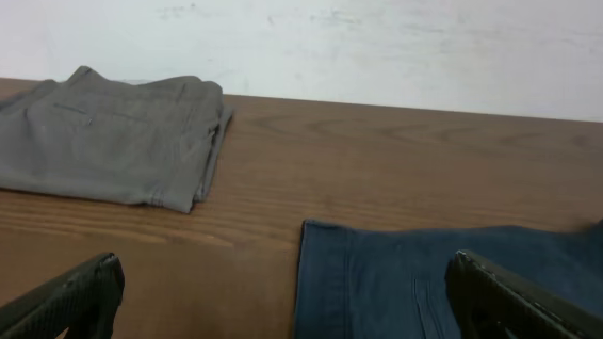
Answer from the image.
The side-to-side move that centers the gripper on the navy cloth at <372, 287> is 0.073 metres to the right.
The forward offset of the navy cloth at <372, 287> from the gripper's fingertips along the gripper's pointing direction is 0.137 metres.
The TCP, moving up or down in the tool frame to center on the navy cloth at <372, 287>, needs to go 0.159 metres down.
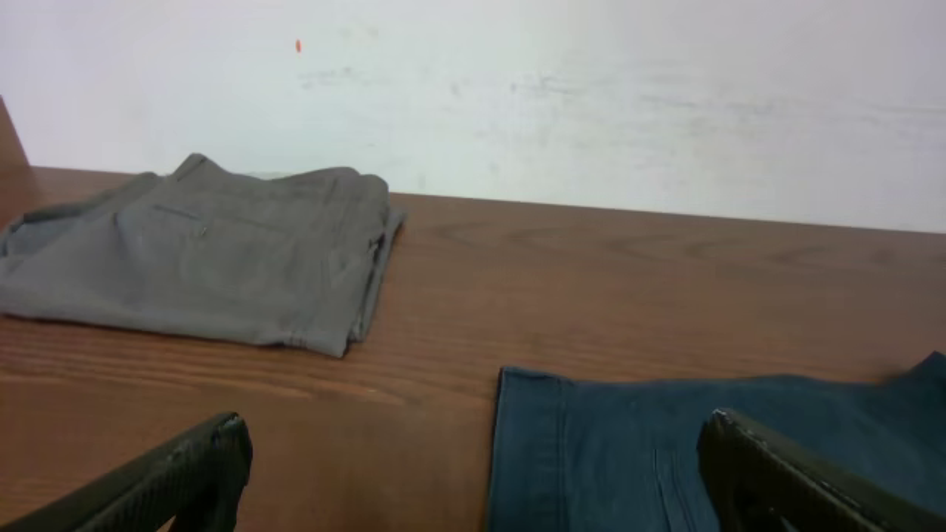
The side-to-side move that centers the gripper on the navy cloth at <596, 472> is 0.071 metres to the right.
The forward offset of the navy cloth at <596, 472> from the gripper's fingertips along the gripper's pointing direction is 0.129 metres.
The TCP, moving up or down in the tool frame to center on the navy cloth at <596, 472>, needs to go 0.160 metres down.
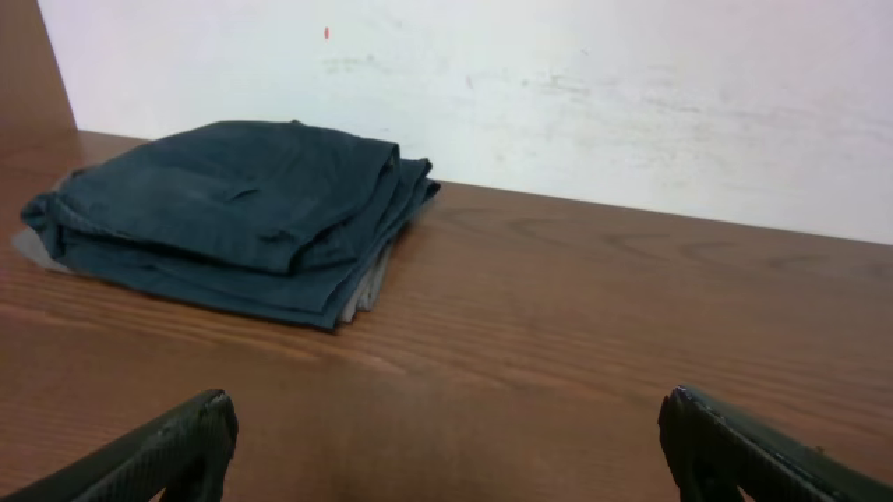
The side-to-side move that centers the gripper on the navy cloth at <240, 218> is 0.164 metres to the left.
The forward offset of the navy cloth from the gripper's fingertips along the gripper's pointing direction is 0.260 metres.
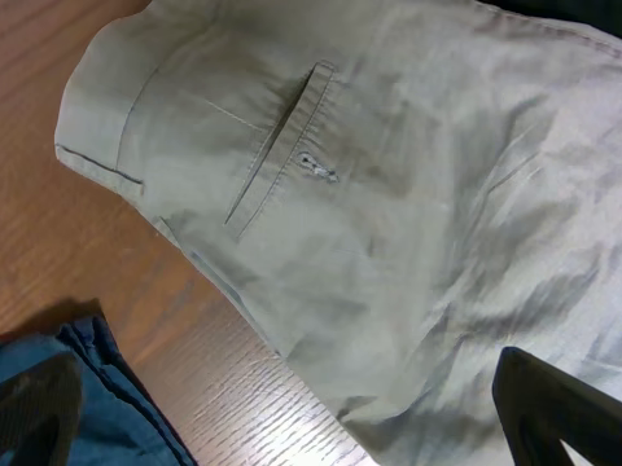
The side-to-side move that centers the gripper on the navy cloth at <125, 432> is 0.112 metres to the left.
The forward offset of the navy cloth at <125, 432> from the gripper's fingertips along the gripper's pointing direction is 0.135 metres.
